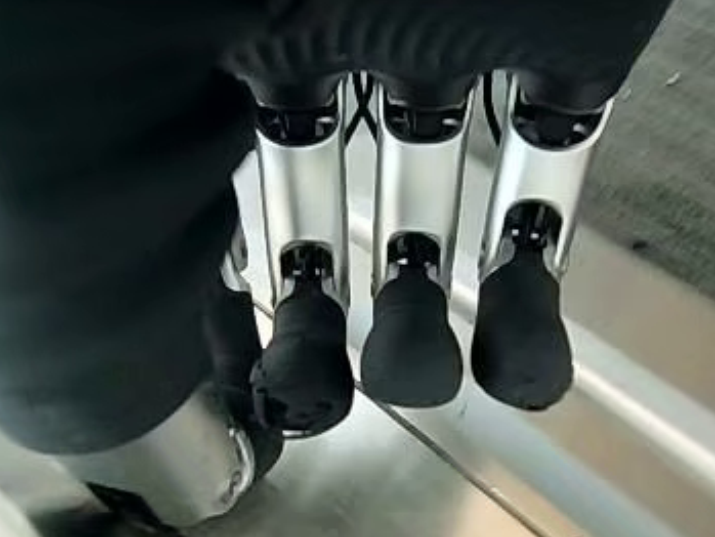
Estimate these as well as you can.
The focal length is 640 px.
Tell me the distance from the viewpoint to pixel [209, 378]. [centimetres] Answer in a sentence.
Answer:
Pixel [209, 378] sits about 8.7cm away.
Is pixel [89, 464] set back farther from the camera than pixel [703, 261]?
Answer:
no
Determine the distance from pixel [447, 54] to pixel [89, 464]. [centimetres] Tell me briefly.
Answer:
Best guess: 6.9cm.
Could you check if pixel [58, 501] is closer to the camera than 7.1cm?
Answer:
no
how far away is pixel [447, 54] from the camera in this shot
[centimetres] Tell me briefly.
Answer:
Around 6.5cm.
